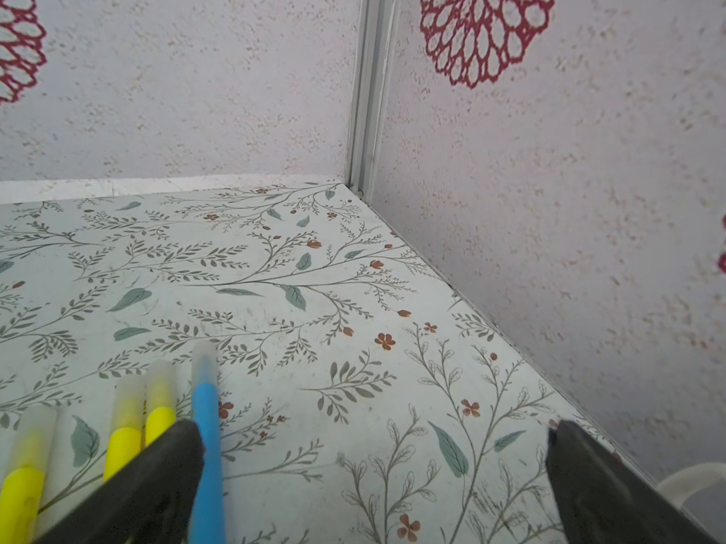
For alignment with the whitish translucent pen cap at pixel (x=30, y=453), what lateral step should the arm take?
Left: 175 millimeters
Is the blue pen at pixel (x=206, y=534) sitting left or right of the fingertips?
Left
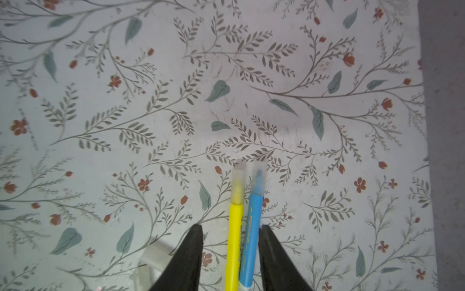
For alignment with the blue pen at pixel (x=251, y=239), what lateral step should the arm take?
Right: 22 millimeters
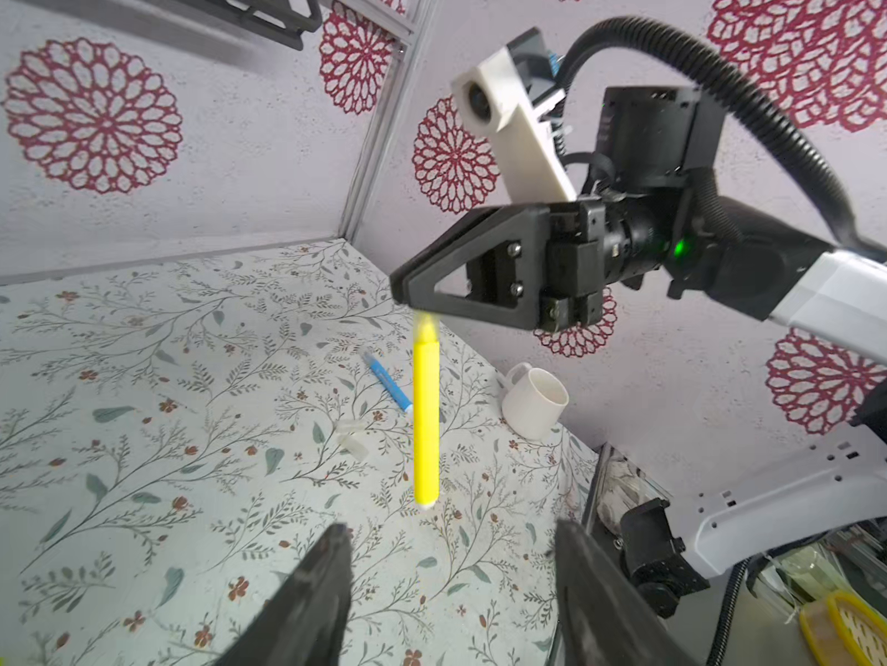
For alignment with the yellow pen at pixel (x=427, y=345), what lateral step should the arm take?
Left: 18 millimeters
